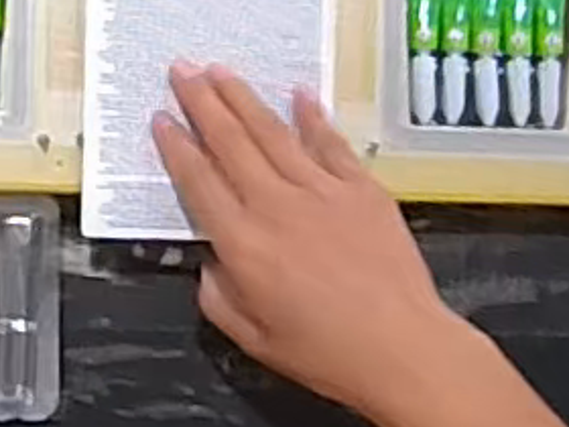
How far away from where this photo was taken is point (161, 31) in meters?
0.520

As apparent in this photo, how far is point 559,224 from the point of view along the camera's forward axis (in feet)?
1.949

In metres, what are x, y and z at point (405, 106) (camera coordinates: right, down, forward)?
(0.057, -0.051, 0.551)

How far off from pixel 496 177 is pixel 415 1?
0.093 m

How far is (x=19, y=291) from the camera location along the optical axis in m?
0.534

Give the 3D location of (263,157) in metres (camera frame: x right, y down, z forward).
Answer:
(-0.009, -0.024, 0.483)

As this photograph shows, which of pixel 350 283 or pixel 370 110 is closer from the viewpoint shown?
pixel 350 283

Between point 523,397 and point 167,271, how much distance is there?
0.620 feet

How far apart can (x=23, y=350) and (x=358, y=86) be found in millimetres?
202

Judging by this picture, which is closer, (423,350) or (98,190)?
(423,350)

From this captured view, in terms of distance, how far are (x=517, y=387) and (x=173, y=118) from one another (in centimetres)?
18.7

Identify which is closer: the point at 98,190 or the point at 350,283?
the point at 350,283

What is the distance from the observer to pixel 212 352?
563 millimetres

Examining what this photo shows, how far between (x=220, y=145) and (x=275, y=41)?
0.072 metres

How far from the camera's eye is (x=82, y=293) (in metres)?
0.550

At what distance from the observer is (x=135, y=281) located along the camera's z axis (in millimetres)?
556

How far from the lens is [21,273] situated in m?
0.534

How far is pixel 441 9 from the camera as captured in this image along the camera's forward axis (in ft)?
1.820

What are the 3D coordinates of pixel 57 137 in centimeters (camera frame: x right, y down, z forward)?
(-10.3, -3.5, 51.3)

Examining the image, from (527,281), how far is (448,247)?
4.6cm

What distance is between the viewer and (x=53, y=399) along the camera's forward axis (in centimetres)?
53.7
